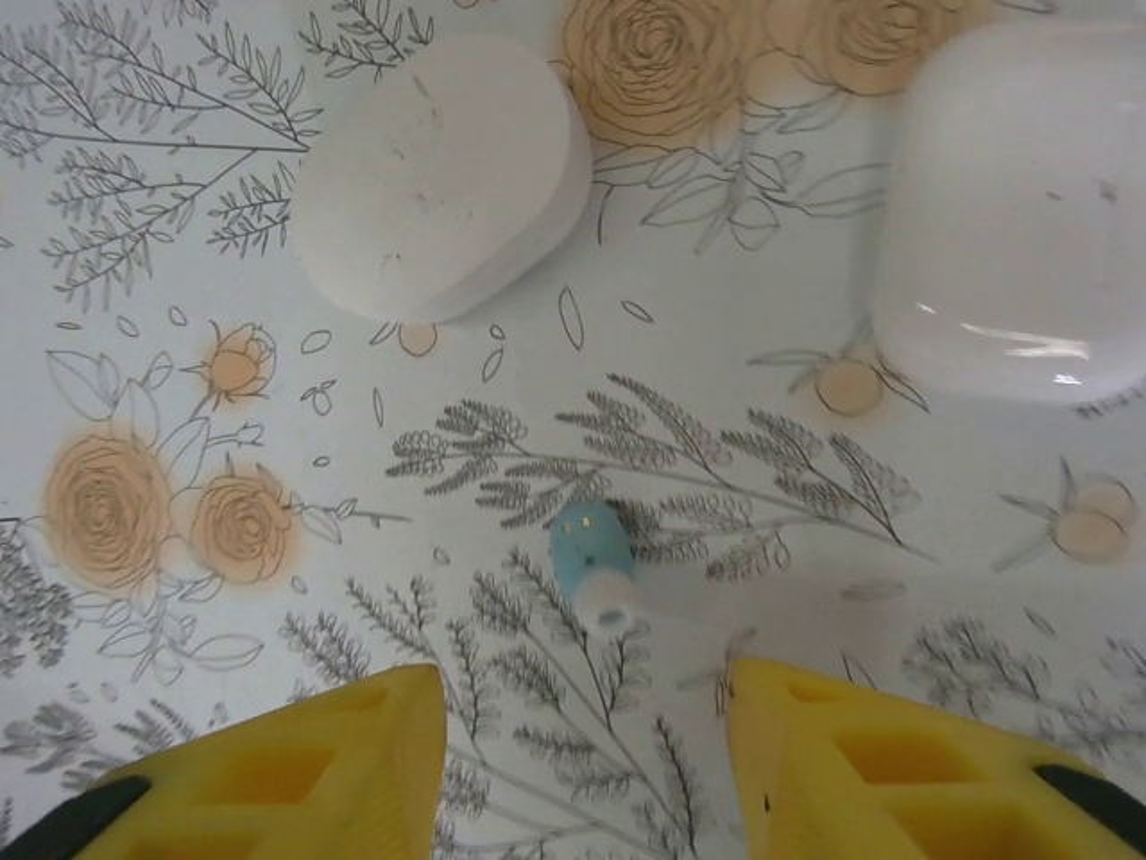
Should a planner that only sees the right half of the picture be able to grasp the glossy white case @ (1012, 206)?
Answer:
yes
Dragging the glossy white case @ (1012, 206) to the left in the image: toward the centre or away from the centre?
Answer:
toward the centre
